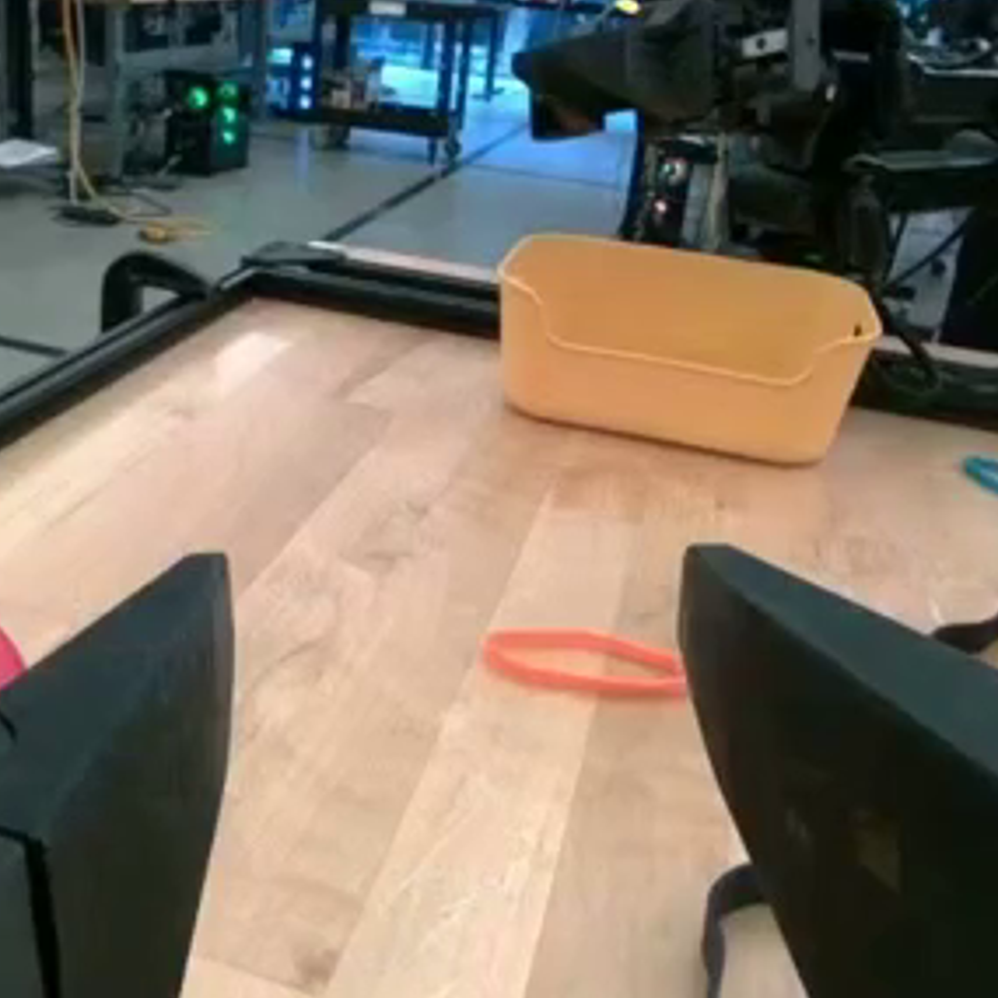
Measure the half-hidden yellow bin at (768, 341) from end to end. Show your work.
Real size ≈ 18.2 cm
Edges: (504, 318), (856, 377)
Apparent size = sqrt((856 - 504)^2 + (377 - 318)^2) = 357 px
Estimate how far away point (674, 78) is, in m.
0.550
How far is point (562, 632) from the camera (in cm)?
43.8
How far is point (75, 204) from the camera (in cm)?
450.0
